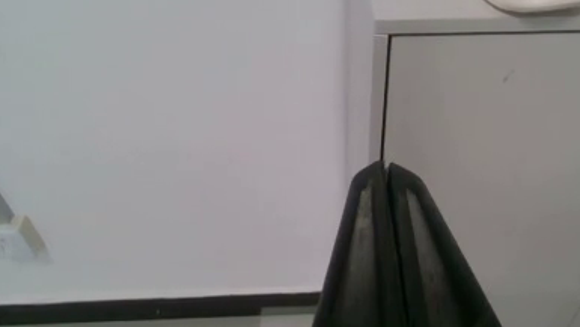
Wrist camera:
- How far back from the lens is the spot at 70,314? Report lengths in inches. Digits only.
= 27.5
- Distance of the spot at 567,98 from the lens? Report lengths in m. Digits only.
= 0.244
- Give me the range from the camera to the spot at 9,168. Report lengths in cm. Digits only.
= 54.4
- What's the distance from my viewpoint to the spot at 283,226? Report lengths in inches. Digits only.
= 23.3
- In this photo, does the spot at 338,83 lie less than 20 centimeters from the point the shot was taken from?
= no
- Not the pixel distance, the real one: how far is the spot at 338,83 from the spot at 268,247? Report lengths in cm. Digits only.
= 24.5
